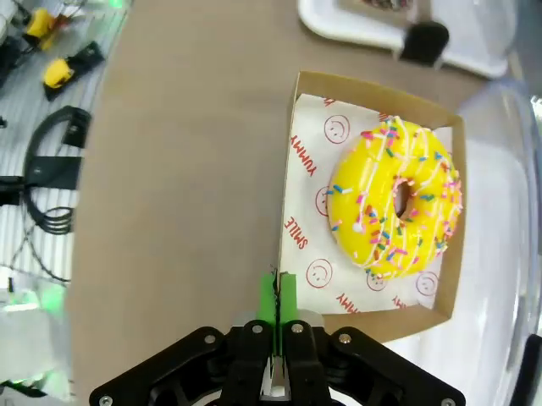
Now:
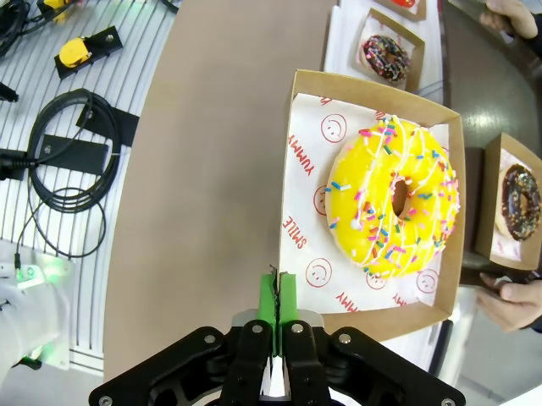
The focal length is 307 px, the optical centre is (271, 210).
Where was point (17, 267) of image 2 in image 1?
[11, 291]
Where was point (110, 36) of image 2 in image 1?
[91, 51]
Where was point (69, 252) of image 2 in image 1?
[63, 276]
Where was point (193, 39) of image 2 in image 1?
[149, 21]
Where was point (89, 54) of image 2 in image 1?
[71, 71]
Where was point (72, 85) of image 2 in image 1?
[59, 105]
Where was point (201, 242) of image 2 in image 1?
[164, 246]
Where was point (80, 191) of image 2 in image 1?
[69, 210]
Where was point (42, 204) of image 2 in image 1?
[35, 226]
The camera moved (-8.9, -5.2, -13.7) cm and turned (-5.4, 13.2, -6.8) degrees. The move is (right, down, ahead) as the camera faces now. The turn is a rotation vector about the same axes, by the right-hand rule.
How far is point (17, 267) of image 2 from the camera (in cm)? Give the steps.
Match in image 1: (11, 291)
Lens distortion: too large to triangulate
Depth by eye ≈ 41.8 cm
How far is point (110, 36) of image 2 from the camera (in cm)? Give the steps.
Match in image 1: (91, 51)
Lens distortion: too large to triangulate
Depth by eye ≈ 50.1 cm
